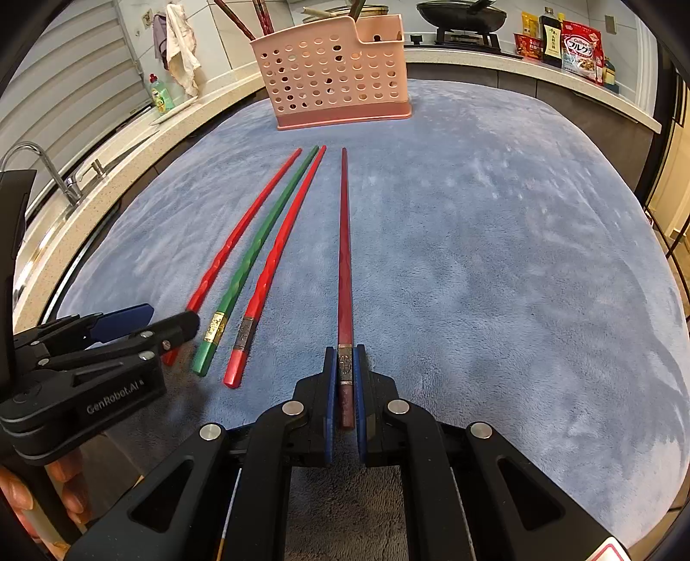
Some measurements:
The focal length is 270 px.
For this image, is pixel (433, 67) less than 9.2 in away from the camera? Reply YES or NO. NO.
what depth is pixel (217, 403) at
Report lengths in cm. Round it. 12
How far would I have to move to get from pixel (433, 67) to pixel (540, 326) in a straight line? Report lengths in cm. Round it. 75
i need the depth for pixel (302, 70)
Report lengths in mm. 240
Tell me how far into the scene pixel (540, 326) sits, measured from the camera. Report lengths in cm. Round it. 11
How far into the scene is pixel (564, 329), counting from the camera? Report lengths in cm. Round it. 11
